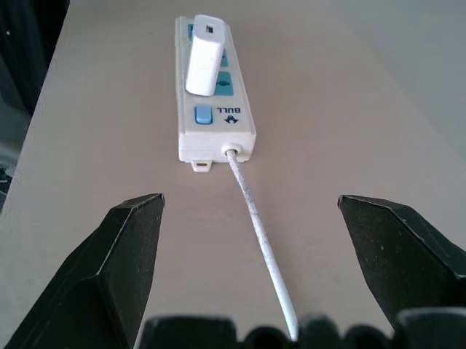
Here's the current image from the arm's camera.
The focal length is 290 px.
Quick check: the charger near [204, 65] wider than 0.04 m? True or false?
False.
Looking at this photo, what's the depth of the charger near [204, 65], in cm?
21.3 cm, roughly.
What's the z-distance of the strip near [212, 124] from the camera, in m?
Estimated at 0.215 m.
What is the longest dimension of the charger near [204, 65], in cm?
It's about 6.0 cm long.
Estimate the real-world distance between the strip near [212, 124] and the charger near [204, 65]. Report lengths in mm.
My estimate is 45 mm.
